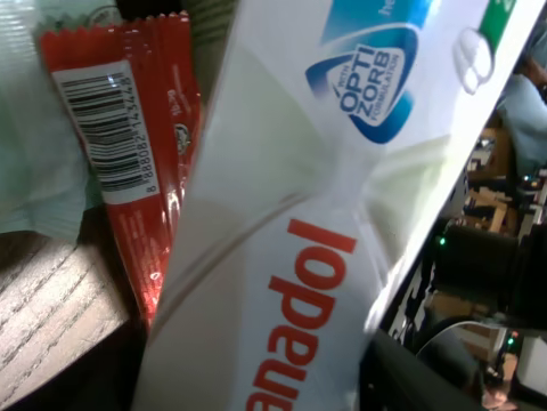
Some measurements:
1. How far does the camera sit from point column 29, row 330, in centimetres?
10.5 cm
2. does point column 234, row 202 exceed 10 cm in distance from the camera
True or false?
false
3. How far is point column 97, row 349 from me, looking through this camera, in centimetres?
7.0 cm
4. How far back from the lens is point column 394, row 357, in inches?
2.8 in
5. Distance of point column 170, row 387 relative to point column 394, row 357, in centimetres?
4.5 cm
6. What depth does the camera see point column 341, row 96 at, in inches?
2.6 in
